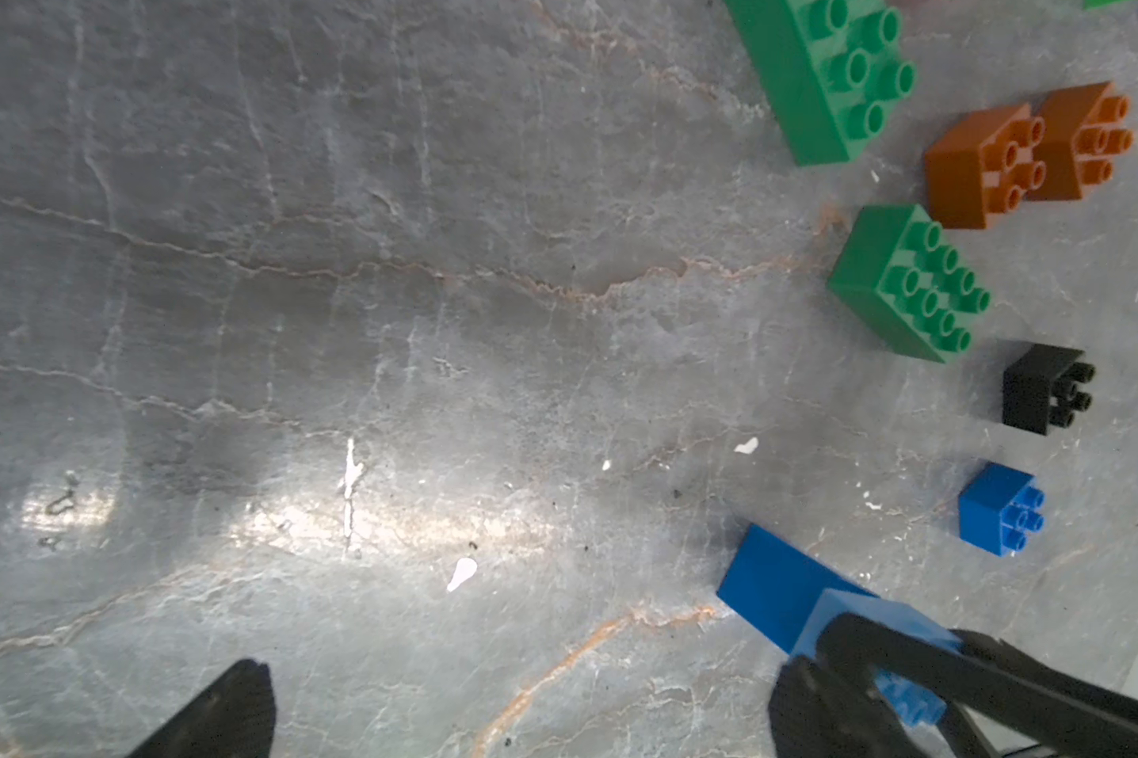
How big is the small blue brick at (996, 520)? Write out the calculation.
True size ≈ 4.3 cm
Edges: (984, 549), (1018, 470)
Size in the image = √((1018 - 984)² + (549 - 470)²) = 86 px
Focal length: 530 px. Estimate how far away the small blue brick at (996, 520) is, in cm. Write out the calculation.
Distance = focal length · true size / size in the image = 530 · 4.3 / 86 = 26.5 cm
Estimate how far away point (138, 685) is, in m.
0.128
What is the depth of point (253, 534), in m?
0.131
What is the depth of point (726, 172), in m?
0.167
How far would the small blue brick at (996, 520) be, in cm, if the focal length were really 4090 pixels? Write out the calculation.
Distance = focal length · true size / size in the image = 4090 · 4.3 / 86 = 204.5 cm
